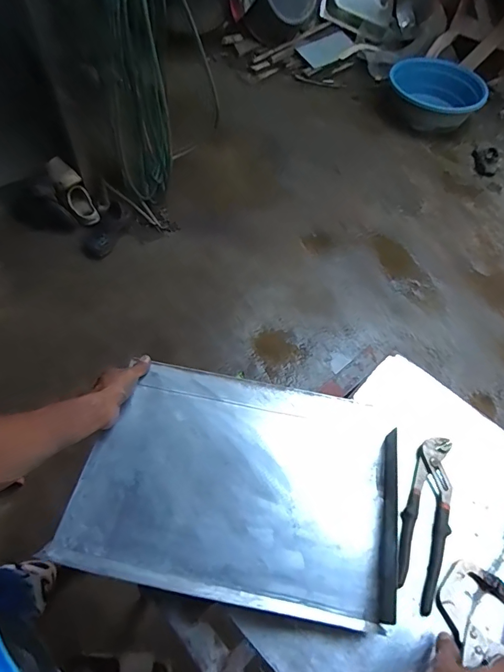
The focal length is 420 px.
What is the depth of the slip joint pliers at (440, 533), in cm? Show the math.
Edge pixels: (436, 437), (423, 616)
True size across the view ≈ 26.6 cm
Size in the image = √((436 − 423)² + (616 − 437)²) = 179 px
Distance from the camera = focal length × true size ÷ size in the image = 420 × 26.6 ÷ 179 = 62.4 cm
